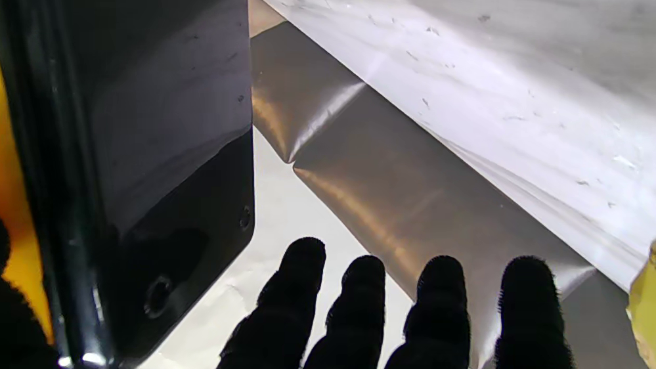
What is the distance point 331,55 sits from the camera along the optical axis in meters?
0.606

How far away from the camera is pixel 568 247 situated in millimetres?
446

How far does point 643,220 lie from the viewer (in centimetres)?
24.8

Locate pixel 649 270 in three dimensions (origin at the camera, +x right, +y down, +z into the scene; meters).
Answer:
(0.143, 0.038, 0.159)

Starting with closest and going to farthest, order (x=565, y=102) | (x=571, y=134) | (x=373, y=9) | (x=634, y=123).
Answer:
1. (x=634, y=123)
2. (x=565, y=102)
3. (x=571, y=134)
4. (x=373, y=9)

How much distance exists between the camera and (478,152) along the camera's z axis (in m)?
0.415

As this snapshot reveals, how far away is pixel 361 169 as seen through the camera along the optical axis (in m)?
0.541

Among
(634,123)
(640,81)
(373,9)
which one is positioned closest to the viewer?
(640,81)

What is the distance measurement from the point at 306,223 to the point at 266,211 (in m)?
0.070

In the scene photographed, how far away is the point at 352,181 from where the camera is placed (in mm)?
539

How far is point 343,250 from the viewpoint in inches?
20.52

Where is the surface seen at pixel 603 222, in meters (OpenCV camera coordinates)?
(0.233, 0.032, 0.305)

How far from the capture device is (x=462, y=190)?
497mm

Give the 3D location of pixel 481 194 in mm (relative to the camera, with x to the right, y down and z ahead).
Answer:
(208, 13, 490)

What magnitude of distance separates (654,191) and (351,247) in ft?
1.173

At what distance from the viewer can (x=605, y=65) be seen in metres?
0.161

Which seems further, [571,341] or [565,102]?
[571,341]

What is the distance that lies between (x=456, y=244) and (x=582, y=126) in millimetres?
292

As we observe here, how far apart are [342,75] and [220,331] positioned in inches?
17.50

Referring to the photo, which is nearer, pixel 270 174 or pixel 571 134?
pixel 571 134

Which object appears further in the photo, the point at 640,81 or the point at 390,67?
the point at 390,67

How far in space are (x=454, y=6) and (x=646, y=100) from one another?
0.110m

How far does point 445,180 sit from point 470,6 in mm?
329
